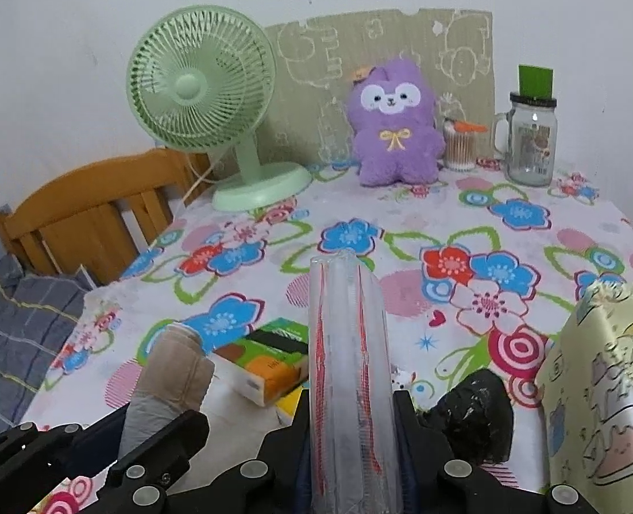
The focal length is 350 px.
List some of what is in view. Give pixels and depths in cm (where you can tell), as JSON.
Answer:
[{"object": "orange-and-green tissue pack", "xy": [270, 362], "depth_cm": 21.4}, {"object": "clear bag", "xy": [351, 379]}]

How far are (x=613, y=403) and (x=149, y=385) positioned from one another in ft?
0.61

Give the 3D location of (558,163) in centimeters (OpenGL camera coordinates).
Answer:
(44.1, 19.6, -53.7)

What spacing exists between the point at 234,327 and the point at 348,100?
0.41 metres

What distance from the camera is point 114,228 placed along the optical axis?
0.82 meters

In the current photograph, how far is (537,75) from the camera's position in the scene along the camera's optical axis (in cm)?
37.9

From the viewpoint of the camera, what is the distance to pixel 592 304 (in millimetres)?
127

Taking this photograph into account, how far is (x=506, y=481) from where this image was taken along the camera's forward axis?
0.15m

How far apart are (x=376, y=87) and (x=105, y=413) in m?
0.55

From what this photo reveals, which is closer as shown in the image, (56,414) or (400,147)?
(56,414)

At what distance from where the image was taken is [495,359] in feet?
0.74

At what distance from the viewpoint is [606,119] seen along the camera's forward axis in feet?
1.55

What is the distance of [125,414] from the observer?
0.398ft

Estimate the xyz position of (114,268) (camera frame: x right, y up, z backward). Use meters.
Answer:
(-0.576, -0.012, -0.894)

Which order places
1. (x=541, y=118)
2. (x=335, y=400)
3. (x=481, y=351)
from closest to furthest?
1. (x=335, y=400)
2. (x=481, y=351)
3. (x=541, y=118)

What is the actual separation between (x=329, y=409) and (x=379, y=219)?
365mm

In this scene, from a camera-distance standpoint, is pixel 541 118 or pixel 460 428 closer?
pixel 460 428

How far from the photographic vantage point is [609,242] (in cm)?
31.8
